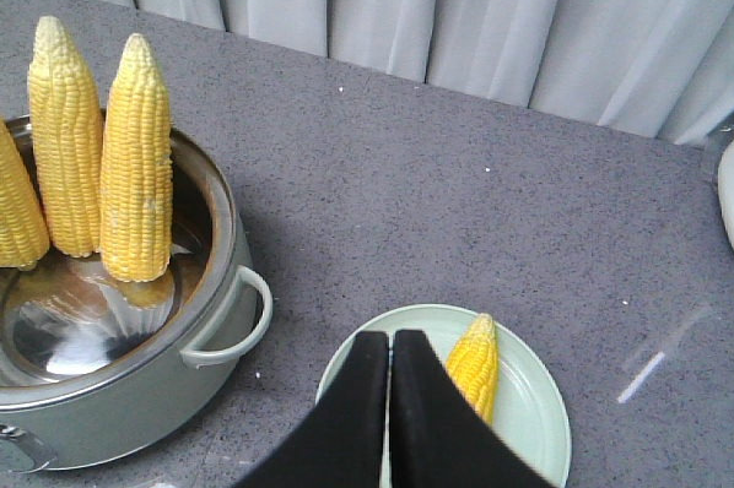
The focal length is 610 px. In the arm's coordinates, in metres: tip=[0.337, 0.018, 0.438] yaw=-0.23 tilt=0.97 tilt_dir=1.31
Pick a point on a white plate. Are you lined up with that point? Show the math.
White plate: pixel (530, 415)
Going straight down, the gripper lands: below the picture
Offset right in the picture ≈ 0.132 m
Offset up in the picture ≈ 0.100 m
Picture right, in the arm's axes = (cos(yaw), sin(yaw)) = (cos(-0.23), sin(-0.23)) = (0.974, -0.228)
Picture up, in the arm's axes = (-sin(yaw), cos(yaw)) = (0.228, 0.974)
Move = offset right · picture right + offset up · picture up = 0.132 · (0.974, -0.228) + 0.100 · (0.228, 0.974) = (0.151, 0.067) m
Target = tip + move = (0.337, 0.018) + (0.151, 0.067) = (0.488, 0.085) m
Length of the move = √(0.151² + 0.067²) = 0.165 m
Lined up (within 0.02 m)? 0.165 ≥ 0.02, so no
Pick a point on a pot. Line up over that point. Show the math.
Pot: pixel (107, 368)
Going straight down, the gripper lands: below the picture
Offset right in the picture ≈ -0.147 m
Offset up in the picture ≈ 0.086 m
Picture right, in the arm's axes = (cos(yaw), sin(yaw)) = (cos(-0.23), sin(-0.23)) = (0.974, -0.228)
Picture up, in the arm's axes = (-sin(yaw), cos(yaw)) = (0.228, 0.974)
Move = offset right · picture right + offset up · picture up = -0.147 · (0.974, -0.228) + 0.086 · (0.228, 0.974) = (-0.124, 0.117) m
Target = tip + move = (0.337, 0.018) + (-0.124, 0.117) = (0.213, 0.135) m
Length of the move = √((-0.124)² + 0.117²) = 0.170 m
Lined up to begin with (within 0.02 m)? 0.170 ≥ 0.02, so no
